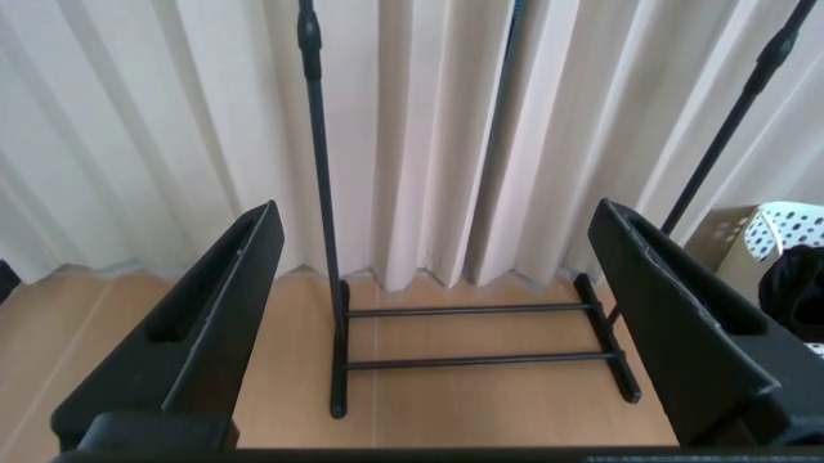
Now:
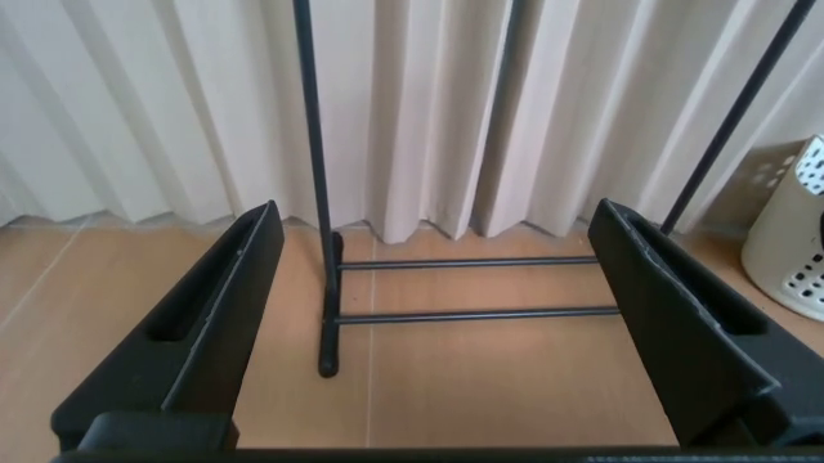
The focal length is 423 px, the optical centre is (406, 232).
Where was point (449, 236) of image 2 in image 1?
[444, 284]
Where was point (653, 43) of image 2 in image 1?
[621, 131]
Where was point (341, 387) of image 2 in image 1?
[350, 428]
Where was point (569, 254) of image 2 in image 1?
[552, 301]
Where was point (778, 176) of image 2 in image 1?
[734, 233]
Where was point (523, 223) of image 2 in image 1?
[511, 271]
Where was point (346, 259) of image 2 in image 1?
[353, 307]
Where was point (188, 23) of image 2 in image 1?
[221, 126]
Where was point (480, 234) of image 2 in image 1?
[472, 283]
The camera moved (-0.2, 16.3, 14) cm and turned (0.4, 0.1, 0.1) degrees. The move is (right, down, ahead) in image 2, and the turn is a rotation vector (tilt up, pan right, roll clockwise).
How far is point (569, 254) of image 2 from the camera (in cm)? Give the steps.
Match in image 1: (552, 301)
Lens distortion: small
Without the rotation = (552, 301) rotated by (-0.4, -0.1, -0.1) degrees = (551, 304)
Parallax in y = 304 - 254 = 50 px
Pixels from centre = 304 - 232 = 72 px
Depth = (focal length × move down - pixels from centre × move ahead) / parallax = (423 × 16.3 - 72 × 14) / 50 = (6894.9 - 1008) / 50 = 5886.9 / 50 = 117.7 cm
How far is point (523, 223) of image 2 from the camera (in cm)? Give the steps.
Match in image 1: (511, 271)
Lens distortion: small
Without the rotation = (511, 271) rotated by (-0.4, -0.1, -0.1) degrees = (510, 274)
Parallax in y = 274 - 223 = 51 px
Pixels from centre = 274 - 232 = 42 px
Depth = (focal length × move down - pixels from centre × move ahead) / parallax = (423 × 16.3 - 42 × 14) / 51 = (6894.9 - 588) / 51 = 6306.9 / 51 = 123.7 cm
